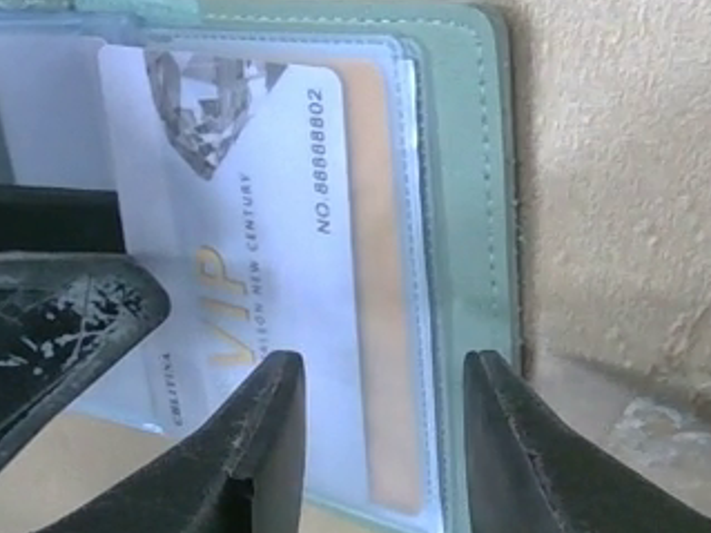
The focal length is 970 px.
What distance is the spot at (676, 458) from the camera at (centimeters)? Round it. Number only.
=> 15
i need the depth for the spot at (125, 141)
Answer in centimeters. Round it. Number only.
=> 18
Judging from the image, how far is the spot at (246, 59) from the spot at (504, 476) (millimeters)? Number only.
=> 89
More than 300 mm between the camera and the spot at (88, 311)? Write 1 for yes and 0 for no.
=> 0
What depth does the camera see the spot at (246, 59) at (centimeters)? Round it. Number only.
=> 16
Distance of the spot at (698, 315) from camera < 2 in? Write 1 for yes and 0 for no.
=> 0
